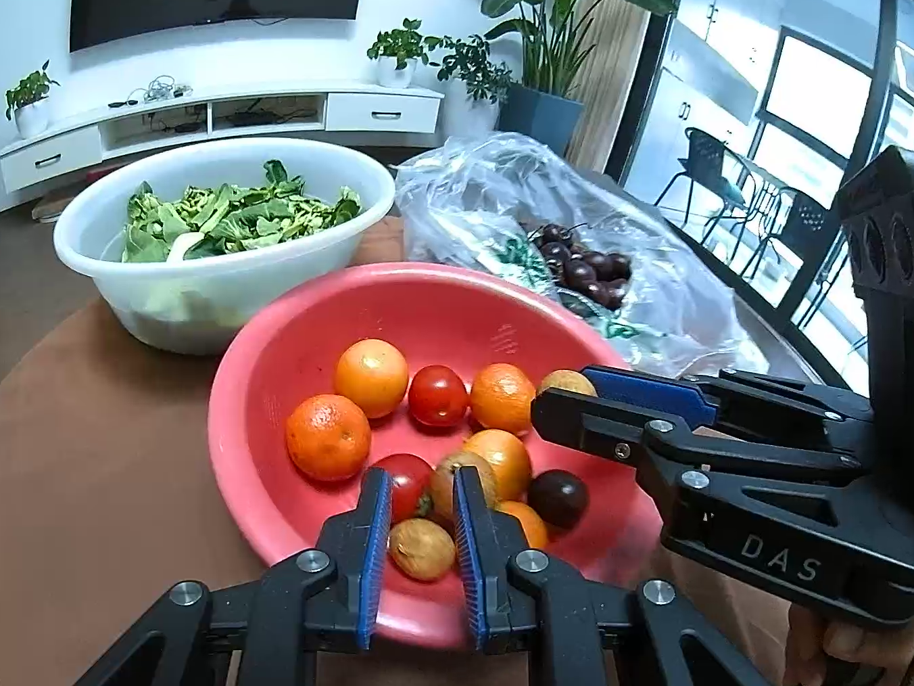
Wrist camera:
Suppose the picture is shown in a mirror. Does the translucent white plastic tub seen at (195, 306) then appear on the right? Yes.
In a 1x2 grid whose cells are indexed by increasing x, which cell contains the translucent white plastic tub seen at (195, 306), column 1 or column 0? Column 0.
